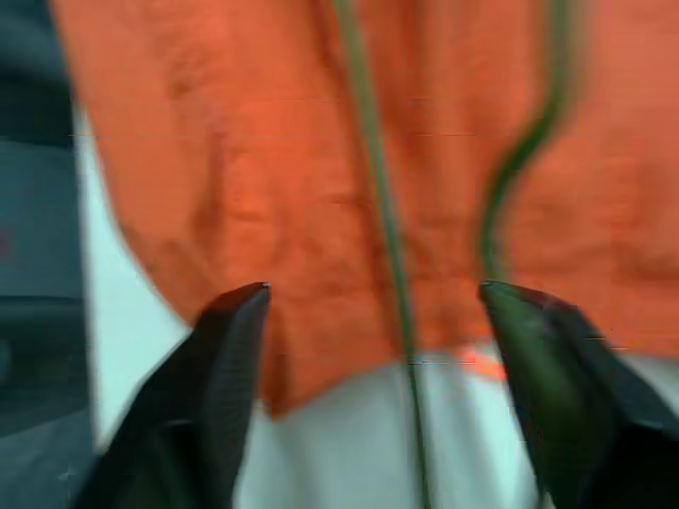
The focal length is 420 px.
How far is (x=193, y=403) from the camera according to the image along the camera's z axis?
0.06 metres

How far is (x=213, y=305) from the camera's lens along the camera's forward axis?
0.279 feet

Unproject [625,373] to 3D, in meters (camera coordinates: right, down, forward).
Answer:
(0.046, 0.019, 0.065)

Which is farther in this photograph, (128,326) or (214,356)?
(128,326)

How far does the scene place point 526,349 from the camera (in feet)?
0.26

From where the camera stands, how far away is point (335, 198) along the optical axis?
0.14 m

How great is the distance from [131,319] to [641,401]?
0.430 ft

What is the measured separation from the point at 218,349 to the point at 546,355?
5.8 cm

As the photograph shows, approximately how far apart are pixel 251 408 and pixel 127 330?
68 millimetres

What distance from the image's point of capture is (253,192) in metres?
0.14

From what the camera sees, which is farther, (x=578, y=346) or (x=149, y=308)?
(x=149, y=308)

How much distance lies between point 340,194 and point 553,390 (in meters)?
0.09

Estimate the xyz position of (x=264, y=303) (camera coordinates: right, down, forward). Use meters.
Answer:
(-0.016, 0.012, 0.097)

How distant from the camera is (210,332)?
0.249 feet

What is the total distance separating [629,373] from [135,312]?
12.9 centimetres

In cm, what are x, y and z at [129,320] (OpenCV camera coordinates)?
(-6.5, 2.1, 13.2)

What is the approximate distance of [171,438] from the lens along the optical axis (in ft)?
0.20

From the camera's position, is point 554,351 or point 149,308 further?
point 149,308

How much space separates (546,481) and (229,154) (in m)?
0.12

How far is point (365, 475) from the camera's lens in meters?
0.13

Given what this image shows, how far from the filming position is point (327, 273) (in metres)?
0.13
